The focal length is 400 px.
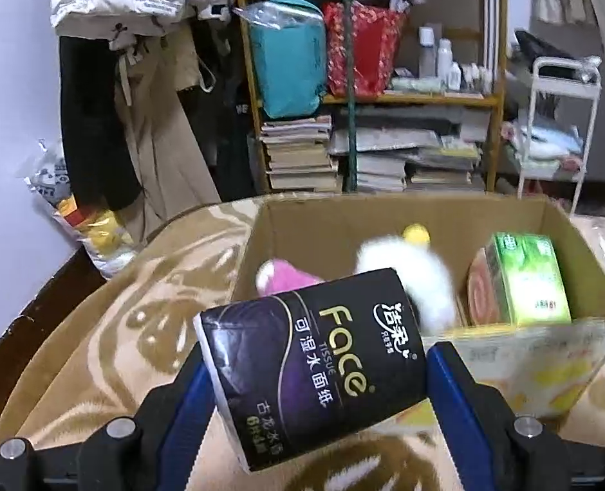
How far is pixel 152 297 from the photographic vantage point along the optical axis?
0.426 meters

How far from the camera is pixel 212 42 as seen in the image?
1.076 meters

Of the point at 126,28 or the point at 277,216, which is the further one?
the point at 126,28

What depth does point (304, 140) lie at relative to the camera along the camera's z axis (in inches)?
42.43

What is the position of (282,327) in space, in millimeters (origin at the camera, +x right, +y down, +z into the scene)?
(-6, 22, 105)

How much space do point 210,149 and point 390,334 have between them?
1.099 meters

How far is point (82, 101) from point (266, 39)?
48.1 centimetres

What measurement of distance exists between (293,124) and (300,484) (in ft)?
3.116

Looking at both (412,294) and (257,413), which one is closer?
(257,413)

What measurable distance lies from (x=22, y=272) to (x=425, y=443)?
3.766ft

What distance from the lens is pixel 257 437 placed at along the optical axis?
93 mm

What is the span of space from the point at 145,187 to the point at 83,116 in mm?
285

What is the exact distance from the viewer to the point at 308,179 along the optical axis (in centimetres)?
115.1

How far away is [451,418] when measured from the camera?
9.1cm

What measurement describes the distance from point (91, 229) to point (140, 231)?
0.491 ft

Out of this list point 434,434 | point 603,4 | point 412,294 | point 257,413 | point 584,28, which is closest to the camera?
point 257,413

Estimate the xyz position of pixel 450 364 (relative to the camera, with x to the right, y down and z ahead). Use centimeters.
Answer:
(4.1, 3.3, 10.2)

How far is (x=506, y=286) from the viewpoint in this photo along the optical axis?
25.5cm

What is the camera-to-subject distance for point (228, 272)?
0.444 meters

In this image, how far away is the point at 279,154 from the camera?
110.7 centimetres

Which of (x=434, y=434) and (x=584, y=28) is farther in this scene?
(x=584, y=28)

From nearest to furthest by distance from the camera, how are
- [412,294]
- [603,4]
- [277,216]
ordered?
[412,294], [277,216], [603,4]

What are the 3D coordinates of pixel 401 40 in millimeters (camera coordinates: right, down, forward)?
(283, -605, 1031)
